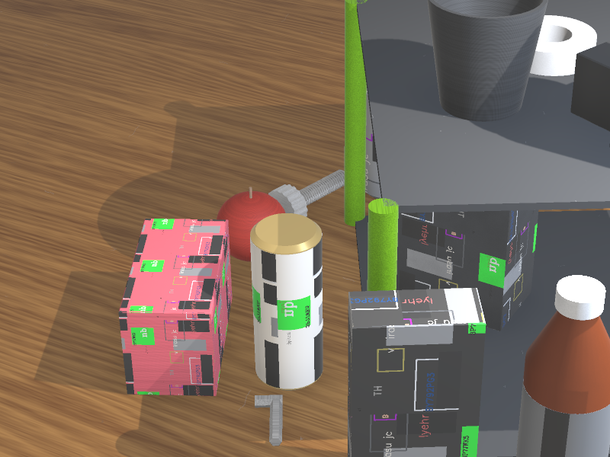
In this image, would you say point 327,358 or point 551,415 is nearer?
point 551,415

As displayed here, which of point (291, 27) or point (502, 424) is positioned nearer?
point (502, 424)

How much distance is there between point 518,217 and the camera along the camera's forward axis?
3.524 ft

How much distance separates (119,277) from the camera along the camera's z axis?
3.927 feet

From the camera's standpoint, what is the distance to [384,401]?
2.834 ft

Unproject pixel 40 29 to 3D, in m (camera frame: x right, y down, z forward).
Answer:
(-0.316, -0.238, 1.643)

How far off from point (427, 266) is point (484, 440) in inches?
6.86

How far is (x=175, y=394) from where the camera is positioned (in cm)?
105.9

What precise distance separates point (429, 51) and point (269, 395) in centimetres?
29.3

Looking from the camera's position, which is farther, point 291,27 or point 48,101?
point 291,27

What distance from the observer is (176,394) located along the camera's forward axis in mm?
1059

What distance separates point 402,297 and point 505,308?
27.3 cm

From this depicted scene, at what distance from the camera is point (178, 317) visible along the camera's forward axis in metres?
1.019

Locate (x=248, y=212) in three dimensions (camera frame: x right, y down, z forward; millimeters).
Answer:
(-48, -13, 1181)

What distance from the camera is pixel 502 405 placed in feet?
3.400

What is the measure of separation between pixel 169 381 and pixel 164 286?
74mm

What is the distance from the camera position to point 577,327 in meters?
0.849
